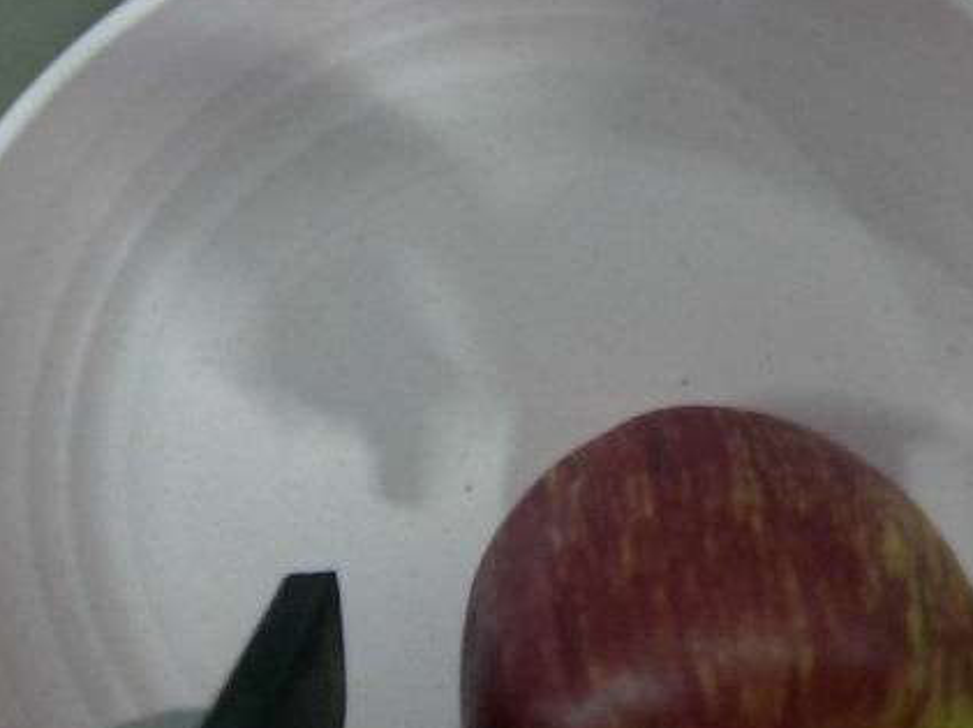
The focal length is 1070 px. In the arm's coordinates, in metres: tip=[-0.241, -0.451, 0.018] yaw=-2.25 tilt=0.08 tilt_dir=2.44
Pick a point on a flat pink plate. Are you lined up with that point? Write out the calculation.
Flat pink plate: pixel (525, 160)
Where the gripper would land: (652, 539)
Gap right in the image ≈ -0.020 m
Gap up in the image ≈ 0.063 m
Image right, in the arm's axes = (cos(yaw), sin(yaw)) = (cos(-2.25), sin(-2.25)) = (-0.628, -0.778)
Image up, in the arm's axes = (-sin(yaw), cos(yaw)) = (0.778, -0.628)
Move = gap right × image right + gap up × image up = -0.020 × (-0.628, -0.778) + 0.063 × (0.778, -0.628) = (0.062, -0.024) m
New position = tip + move = (-0.241, -0.451) + (0.062, -0.024) = (-0.179, -0.475) m
Distance to move = √(0.062² + (-0.024)²) = 0.066 m
Lined up (within 0.02 m)? 0.066 ≥ 0.02, so no
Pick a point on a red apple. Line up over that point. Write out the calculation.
Red apple: pixel (733, 602)
Where the gripper would land: (652, 539)
Gap right in the image ≈ 0.006 m
Gap up in the image ≈ 0.019 m, ignoring height (the point only appears below the landing spot because of the viewpoint)
Image right, in the arm's axes = (cos(yaw), sin(yaw)) = (cos(-2.25), sin(-2.25)) = (-0.628, -0.778)
Image up, in the arm's axes = (-sin(yaw), cos(yaw)) = (0.778, -0.628)
Move = gap right × image right + gap up × image up = 0.006 × (-0.628, -0.778) + 0.019 × (0.778, -0.628) = (0.011, -0.017) m
New position = tip + move = (-0.241, -0.451) + (0.011, -0.017) = (-0.230, -0.468) m
Distance to move = √(0.011² + (-0.017)²) = 0.02025 m
Lined up already (within 0.02 m)? 0.02025 ≥ 0.02, so no
